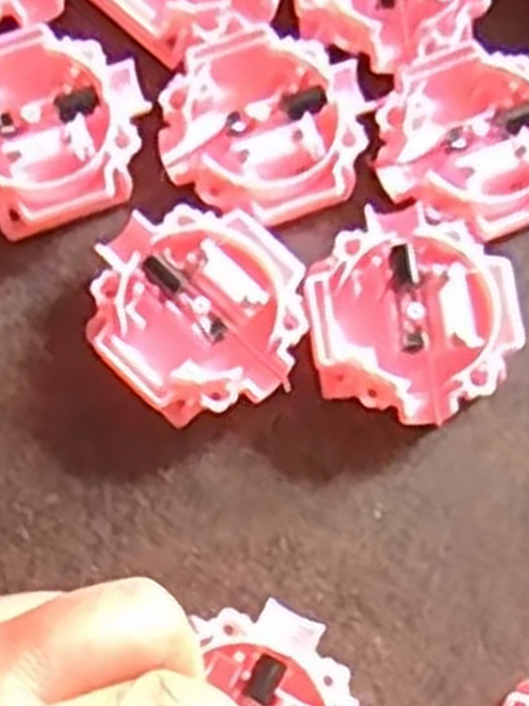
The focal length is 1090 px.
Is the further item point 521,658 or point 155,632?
point 521,658

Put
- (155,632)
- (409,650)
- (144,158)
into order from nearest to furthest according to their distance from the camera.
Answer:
(155,632), (409,650), (144,158)

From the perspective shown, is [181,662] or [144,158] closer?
[181,662]

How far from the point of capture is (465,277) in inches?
11.34

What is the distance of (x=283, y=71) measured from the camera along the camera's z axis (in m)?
0.31

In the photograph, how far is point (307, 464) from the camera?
28.2 centimetres

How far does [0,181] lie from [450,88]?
12.2cm

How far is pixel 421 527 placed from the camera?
28.0 centimetres

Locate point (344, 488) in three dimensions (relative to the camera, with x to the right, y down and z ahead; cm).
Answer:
(2.0, 3.5, 28.1)

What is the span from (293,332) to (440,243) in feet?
0.15

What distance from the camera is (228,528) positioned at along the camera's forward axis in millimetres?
274

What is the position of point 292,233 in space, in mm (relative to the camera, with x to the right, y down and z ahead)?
(7, -31, 303)

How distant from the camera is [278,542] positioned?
0.899 ft

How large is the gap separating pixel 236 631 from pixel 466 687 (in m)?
0.06

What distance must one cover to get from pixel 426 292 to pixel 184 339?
0.06 meters

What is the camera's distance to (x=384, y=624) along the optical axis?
270 mm

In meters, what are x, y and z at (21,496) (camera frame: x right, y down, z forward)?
(-0.061, 0.036, 0.269)

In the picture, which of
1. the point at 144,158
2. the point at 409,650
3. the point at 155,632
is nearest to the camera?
the point at 155,632

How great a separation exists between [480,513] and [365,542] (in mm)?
31

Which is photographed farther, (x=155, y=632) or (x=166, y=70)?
(x=166, y=70)

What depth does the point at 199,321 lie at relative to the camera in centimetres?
27.8

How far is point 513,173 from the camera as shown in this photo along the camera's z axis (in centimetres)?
30.1
